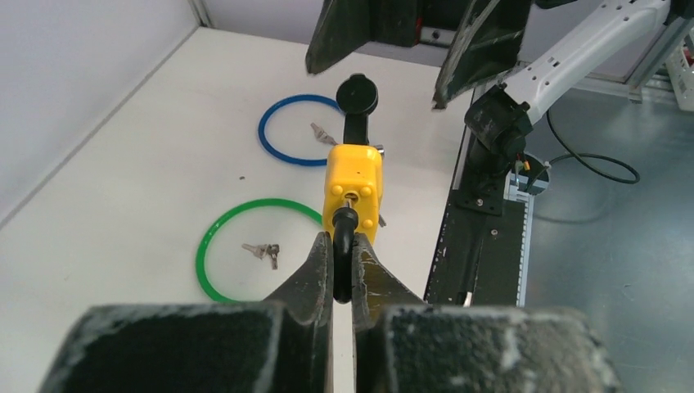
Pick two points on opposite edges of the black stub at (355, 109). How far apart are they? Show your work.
Actual size ~ 1.7 cm
Edges: (340, 109), (374, 109)
Apparent size = 374 - 340 = 34 px
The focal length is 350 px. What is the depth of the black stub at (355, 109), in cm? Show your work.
Distance from the camera = focal length * actual size / apparent size = 350 * 1.7 / 34 = 17.5 cm
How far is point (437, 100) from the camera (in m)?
0.190
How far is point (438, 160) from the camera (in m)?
0.622
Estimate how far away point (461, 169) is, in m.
0.606
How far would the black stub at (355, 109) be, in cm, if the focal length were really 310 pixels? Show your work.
Distance from the camera = focal length * actual size / apparent size = 310 * 1.7 / 34 = 15.5 cm
